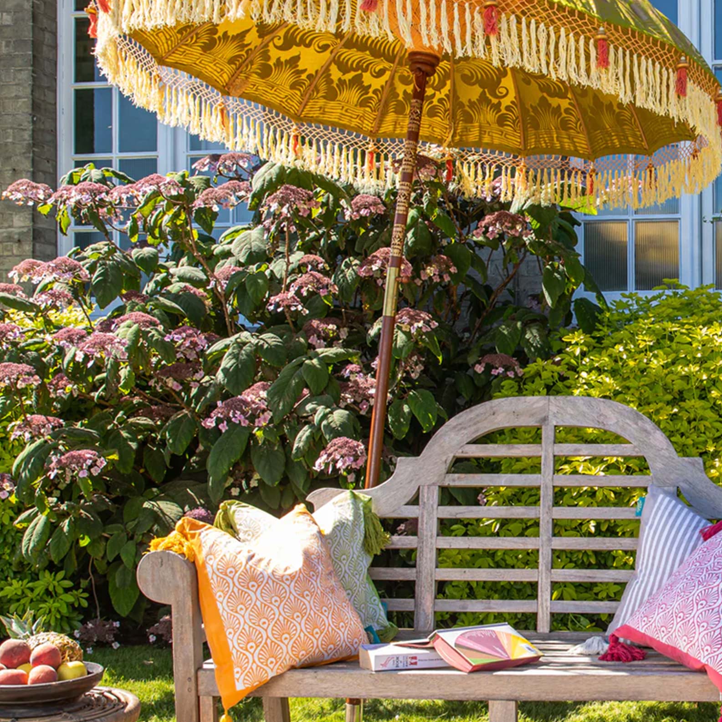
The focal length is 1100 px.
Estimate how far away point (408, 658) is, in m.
2.779
